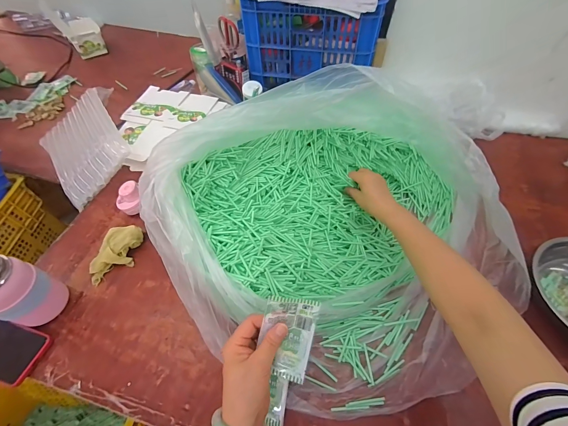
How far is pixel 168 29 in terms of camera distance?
129.6 cm

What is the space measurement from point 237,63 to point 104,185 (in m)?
0.480

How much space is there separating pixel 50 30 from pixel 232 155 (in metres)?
1.529

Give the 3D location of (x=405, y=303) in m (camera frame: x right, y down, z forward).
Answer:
(0.216, 0.162, 0.474)

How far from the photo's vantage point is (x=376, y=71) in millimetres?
426

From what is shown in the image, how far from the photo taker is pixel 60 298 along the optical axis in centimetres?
49.0

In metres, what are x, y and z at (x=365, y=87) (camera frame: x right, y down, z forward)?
(0.137, -0.213, 0.450)

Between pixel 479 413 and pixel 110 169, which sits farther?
pixel 110 169

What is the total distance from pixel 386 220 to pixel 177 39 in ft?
4.316

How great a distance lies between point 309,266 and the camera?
1.485 feet

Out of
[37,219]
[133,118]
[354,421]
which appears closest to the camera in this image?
[354,421]

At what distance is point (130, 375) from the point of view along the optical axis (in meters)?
0.428

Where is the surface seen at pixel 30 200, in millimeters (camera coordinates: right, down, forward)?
(-782, -38, 821)

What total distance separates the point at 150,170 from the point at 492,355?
549 millimetres

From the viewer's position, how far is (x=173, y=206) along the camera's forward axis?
1.442ft

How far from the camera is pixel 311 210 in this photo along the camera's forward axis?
532 millimetres

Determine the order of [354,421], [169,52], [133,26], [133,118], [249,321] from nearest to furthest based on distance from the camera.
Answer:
1. [249,321]
2. [354,421]
3. [133,118]
4. [169,52]
5. [133,26]

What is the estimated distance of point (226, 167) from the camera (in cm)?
52.6

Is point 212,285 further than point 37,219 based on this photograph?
No

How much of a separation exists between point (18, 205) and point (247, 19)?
843mm

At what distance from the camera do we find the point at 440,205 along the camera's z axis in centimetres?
60.7

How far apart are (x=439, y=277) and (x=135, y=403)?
19.64 inches

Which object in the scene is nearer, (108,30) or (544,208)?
(544,208)
